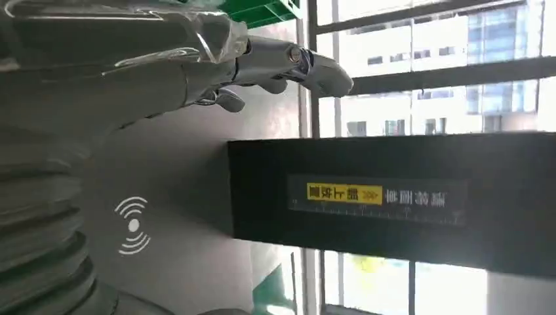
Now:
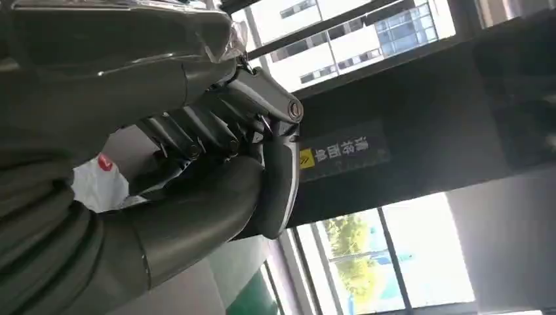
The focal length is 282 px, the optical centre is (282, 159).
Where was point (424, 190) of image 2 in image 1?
[491, 263]
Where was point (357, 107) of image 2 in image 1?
[446, 159]
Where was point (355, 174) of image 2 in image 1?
[421, 223]
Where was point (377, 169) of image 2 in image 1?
[446, 226]
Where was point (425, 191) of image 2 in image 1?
[492, 264]
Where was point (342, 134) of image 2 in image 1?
[420, 181]
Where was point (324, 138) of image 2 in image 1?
[400, 179]
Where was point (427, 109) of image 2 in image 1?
[525, 184]
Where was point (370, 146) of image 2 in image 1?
[447, 202]
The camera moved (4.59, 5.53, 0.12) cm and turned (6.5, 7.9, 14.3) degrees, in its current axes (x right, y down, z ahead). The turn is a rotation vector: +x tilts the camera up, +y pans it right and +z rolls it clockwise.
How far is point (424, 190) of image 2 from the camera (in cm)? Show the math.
Match in image 1: (491, 263)
Lens distortion: small
Without the rotation = (491, 263) rotated by (-6.5, -7.9, -14.3) degrees = (464, 241)
Shift in y = 241 - 190 = 51 px
Pixels from centre = 241 - 159 = 82 px
Depth = (focal length · move down - pixels from centre · move ahead) / shift = (282 · 5.53 - 82 · 0.12) / 51 = (1559.46 - 9.84) / 51 = 1549.62 / 51 = 30.4 cm
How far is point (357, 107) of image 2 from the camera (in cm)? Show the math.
Match in image 1: (446, 159)
Lens distortion: small
Without the rotation = (446, 159) rotated by (-6.5, -7.9, -14.3) degrees = (397, 156)
Shift in y = 156 - 107 = 49 px
Pixels from centre = 156 - 159 = -3 px
Depth = (focal length · move down - pixels from centre · move ahead) / shift = (282 · 5.53 - (-3) · 0.12) / 49 = (1559.46 - (-0.36)) / 49 = 1559.82 / 49 = 31.8 cm
